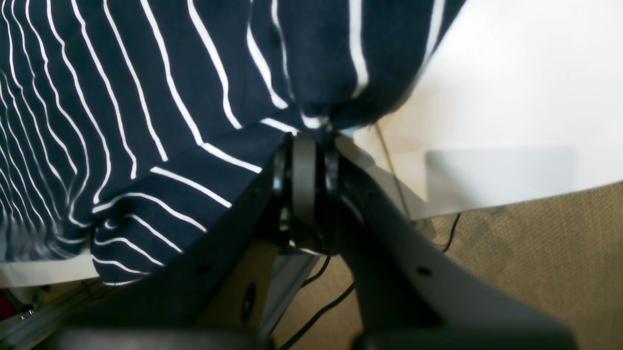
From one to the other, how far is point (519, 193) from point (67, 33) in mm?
266

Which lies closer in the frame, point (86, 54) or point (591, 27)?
point (591, 27)

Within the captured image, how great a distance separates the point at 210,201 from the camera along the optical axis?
0.155 m

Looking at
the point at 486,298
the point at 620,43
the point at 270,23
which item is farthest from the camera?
the point at 270,23

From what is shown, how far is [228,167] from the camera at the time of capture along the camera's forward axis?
0.143 meters

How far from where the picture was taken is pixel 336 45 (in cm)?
9.3

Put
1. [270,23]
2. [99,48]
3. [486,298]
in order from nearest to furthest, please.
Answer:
[486,298] < [270,23] < [99,48]

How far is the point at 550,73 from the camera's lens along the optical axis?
8.7 centimetres

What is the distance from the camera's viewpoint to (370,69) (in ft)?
0.299

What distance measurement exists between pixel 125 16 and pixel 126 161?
8.9 cm

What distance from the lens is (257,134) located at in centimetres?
13.0

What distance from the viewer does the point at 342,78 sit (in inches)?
3.77

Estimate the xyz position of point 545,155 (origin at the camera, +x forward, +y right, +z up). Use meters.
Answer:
(0.095, 0.084, 0.007)

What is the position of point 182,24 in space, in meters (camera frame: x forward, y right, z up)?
(0.131, -0.064, 0.075)

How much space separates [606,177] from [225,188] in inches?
6.29

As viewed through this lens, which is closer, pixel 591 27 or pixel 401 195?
pixel 591 27

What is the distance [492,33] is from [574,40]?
2.3 cm

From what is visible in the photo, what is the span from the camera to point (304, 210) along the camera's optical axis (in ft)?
0.286

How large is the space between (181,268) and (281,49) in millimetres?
90

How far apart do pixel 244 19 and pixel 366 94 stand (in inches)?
2.64

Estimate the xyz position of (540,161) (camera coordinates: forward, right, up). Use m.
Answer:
(0.096, 0.083, 0.005)

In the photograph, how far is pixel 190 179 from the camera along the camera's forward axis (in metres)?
0.158

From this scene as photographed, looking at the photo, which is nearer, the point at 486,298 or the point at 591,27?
the point at 486,298
